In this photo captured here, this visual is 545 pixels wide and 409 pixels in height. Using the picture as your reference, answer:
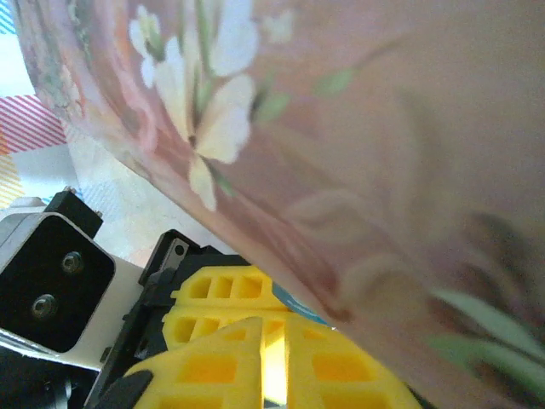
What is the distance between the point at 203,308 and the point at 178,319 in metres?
0.010

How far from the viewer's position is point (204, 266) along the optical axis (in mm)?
151

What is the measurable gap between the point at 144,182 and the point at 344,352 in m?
0.292

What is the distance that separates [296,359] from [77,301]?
0.101 metres

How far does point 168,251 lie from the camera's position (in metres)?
0.179

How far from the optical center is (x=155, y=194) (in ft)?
1.020

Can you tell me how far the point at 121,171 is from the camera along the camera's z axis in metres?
0.367

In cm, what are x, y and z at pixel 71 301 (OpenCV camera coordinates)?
(-7.5, 3.6, 12.7)

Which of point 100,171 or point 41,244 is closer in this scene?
point 41,244

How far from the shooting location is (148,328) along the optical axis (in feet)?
0.476

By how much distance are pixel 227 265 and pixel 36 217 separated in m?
0.074

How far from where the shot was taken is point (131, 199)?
37.2 cm

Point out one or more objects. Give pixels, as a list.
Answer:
- padlock [294,304]
- tin [341,128]

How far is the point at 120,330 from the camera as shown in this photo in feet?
0.481

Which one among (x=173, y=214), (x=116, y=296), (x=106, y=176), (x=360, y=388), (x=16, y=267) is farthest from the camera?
(x=106, y=176)

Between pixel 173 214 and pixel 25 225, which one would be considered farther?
pixel 173 214

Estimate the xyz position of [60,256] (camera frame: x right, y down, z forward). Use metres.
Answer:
(-0.077, 0.019, 0.123)

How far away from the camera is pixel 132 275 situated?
0.503 ft
